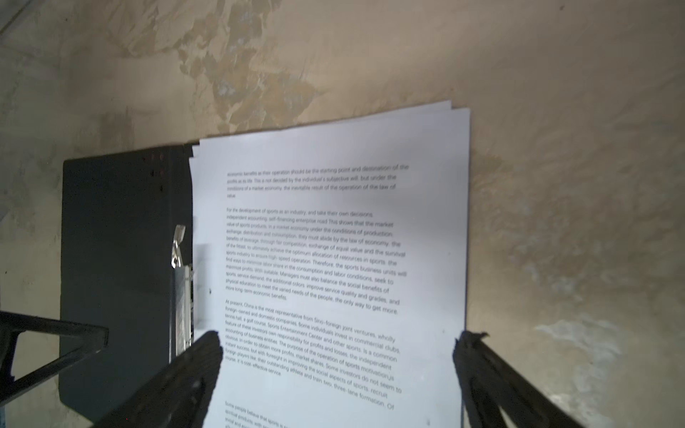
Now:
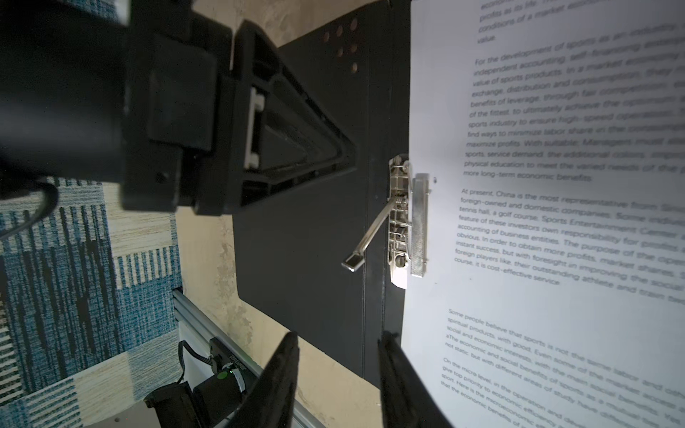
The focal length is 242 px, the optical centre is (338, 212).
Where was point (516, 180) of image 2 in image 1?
[255, 296]
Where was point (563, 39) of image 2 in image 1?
[264, 204]
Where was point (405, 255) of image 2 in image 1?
hidden
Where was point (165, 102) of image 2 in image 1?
moved
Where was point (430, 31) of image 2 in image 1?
[202, 183]
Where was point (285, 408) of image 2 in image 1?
on the gripper
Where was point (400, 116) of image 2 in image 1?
[189, 241]
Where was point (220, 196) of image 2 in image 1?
moved
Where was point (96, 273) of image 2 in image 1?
out of view
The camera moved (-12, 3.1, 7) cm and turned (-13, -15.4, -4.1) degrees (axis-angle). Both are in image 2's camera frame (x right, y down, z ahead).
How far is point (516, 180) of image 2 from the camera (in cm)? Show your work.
Match in image 1: (255, 296)
Lens distortion: small
Corrected for the turn = (255, 296) rotated by (13, 15.4, 4.1) degrees = (322, 232)
Shift in x = 322 − 516 = -194 px
Pixels from centre = 322 − 338 = -16 px
Depth = (focal length × move right − pixels from centre × move ahead) ÷ shift = (242 × (-12) − (-16) × 7) ÷ (-194) = (-2904 − (-112)) ÷ (-194) = -2792 ÷ (-194) = 14.4 cm
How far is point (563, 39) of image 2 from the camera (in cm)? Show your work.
Match in image 1: (264, 204)
Lens distortion: small, but non-square pixels can throw off triangulation
Depth by eye ≈ 12.4 cm
